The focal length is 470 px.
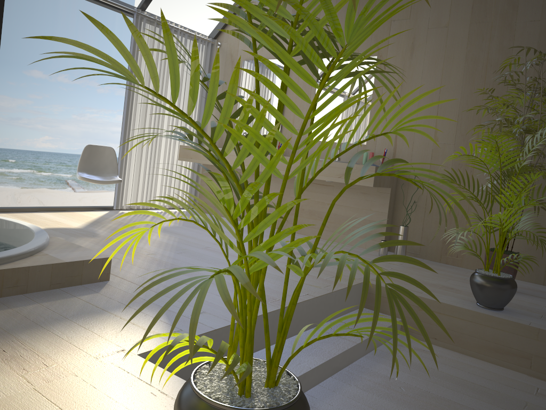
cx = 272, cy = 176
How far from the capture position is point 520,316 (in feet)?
8.89

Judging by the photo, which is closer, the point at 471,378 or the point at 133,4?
the point at 471,378

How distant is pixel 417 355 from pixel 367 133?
3.75 meters

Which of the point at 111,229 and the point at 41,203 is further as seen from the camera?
the point at 41,203

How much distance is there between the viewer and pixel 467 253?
402 cm

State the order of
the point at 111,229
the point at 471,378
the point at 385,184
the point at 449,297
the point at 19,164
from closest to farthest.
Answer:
the point at 471,378
the point at 449,297
the point at 111,229
the point at 385,184
the point at 19,164

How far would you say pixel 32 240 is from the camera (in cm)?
248

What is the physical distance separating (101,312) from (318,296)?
1.17 metres

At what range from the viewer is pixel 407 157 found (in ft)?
14.3

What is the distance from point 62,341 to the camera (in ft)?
5.46

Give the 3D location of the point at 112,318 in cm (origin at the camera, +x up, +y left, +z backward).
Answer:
(-58, 66, -194)

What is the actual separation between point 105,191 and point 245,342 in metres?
15.0

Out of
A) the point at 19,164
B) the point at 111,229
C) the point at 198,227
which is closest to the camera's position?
the point at 111,229

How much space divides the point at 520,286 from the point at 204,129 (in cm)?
377

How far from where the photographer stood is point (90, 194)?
14.8 metres

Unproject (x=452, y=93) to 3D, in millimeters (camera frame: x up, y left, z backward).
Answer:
(734, -1583, -4152)

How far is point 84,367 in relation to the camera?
1502 millimetres

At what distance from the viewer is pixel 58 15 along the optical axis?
13816mm

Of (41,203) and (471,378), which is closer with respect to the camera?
(471,378)

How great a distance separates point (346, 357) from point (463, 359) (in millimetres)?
778

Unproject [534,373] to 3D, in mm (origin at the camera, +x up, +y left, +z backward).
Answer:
(-1053, -1394, -2522)

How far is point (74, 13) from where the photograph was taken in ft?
46.1

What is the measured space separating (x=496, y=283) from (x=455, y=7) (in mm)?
2586
